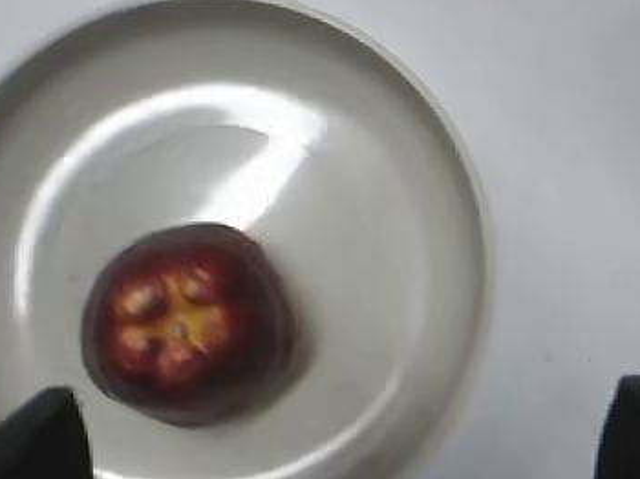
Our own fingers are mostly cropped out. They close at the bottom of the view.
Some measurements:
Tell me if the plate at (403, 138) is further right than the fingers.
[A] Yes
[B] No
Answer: A
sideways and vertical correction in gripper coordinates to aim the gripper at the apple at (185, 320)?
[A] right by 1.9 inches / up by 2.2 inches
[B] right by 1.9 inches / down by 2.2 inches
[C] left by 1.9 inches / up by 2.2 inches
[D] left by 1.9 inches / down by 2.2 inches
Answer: D
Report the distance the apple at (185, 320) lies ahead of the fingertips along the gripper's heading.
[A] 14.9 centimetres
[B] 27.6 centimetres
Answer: A
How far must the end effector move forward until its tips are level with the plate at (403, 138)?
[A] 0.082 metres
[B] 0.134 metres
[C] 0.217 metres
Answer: C
